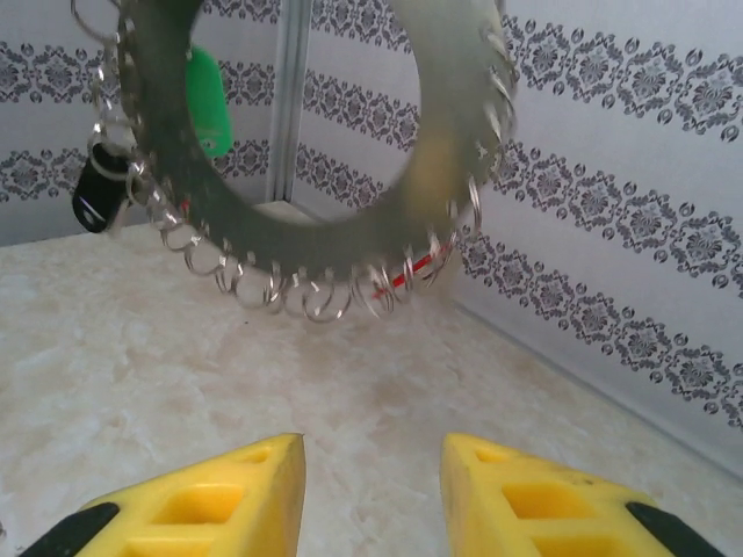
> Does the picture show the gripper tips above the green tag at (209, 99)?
No.
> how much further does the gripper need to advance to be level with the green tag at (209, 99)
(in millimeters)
The green tag at (209, 99): 121 mm.
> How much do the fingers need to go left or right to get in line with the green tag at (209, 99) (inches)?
About 2.5 in left.
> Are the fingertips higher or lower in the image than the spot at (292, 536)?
The fingertips are higher in the image.
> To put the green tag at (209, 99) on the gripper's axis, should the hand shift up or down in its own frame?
The gripper should go up.
